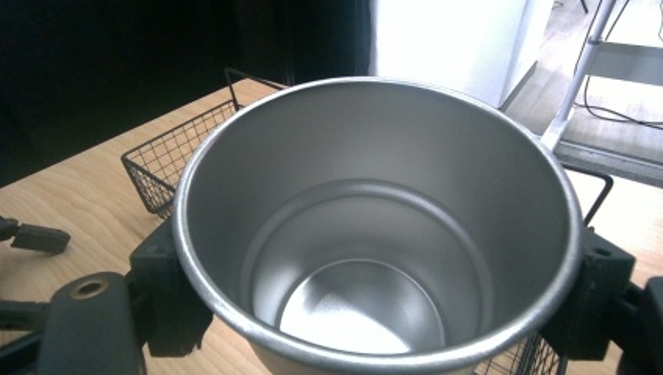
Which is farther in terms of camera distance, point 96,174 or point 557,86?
point 557,86

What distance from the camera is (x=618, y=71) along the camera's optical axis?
1477mm

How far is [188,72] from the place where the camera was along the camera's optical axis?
1287 millimetres

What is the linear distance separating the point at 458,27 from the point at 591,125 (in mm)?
841

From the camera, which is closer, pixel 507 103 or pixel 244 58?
pixel 244 58

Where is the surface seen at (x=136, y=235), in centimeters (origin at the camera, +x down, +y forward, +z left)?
(5.1, 35.5, 20.4)

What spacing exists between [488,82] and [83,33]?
1701 millimetres

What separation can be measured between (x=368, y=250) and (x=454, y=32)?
183.5cm

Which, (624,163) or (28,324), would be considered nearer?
(28,324)

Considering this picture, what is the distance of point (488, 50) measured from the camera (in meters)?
1.647

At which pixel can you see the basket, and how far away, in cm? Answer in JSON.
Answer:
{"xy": [168, 160], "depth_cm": 46.3}

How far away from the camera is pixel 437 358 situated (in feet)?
0.157

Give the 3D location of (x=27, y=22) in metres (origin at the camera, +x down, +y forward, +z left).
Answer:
(-0.428, 0.881, 0.789)

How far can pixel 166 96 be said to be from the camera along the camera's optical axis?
1.251 meters

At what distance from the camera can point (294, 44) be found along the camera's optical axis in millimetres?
1546

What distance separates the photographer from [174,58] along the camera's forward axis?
4.022ft

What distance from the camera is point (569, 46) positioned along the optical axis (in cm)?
262.5

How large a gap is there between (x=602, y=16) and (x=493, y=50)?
415 millimetres
